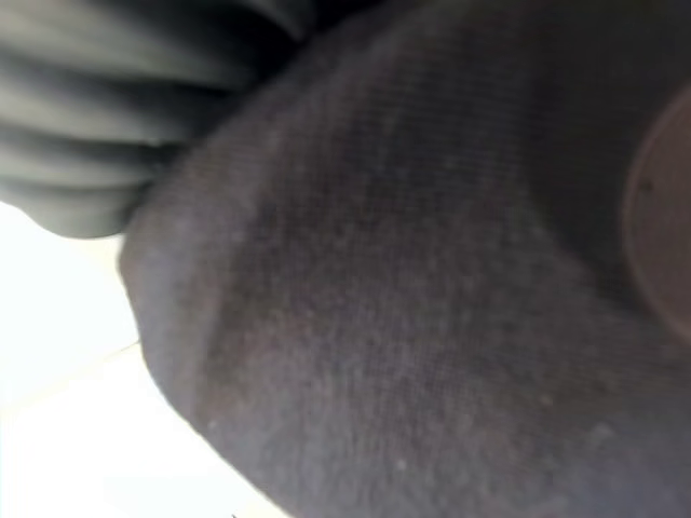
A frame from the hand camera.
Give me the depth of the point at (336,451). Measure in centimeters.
It's 6.0 cm away.

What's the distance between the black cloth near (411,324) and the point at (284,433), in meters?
About 0.034 m, straight-line.

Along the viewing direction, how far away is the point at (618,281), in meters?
About 0.049 m.

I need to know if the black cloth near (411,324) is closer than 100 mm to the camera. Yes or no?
yes

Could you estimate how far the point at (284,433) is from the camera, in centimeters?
6.4 cm, roughly.

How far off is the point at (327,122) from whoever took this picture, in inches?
Depth: 2.1 in.

